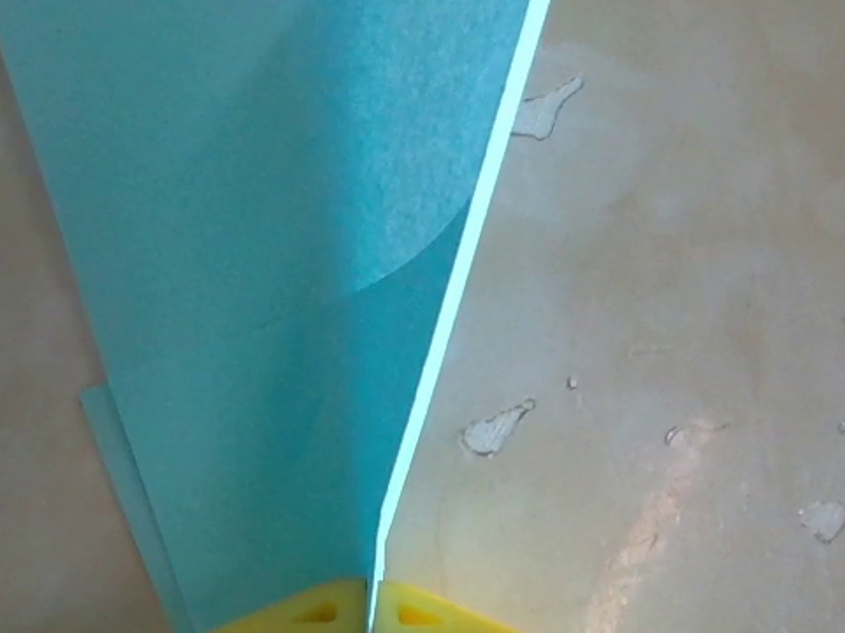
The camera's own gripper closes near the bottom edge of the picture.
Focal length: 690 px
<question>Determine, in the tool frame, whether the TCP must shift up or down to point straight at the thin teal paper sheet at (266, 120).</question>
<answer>Up.</answer>
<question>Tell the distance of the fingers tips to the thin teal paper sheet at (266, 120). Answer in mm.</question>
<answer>73 mm.</answer>
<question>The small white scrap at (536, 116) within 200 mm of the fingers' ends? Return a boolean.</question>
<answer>True</answer>
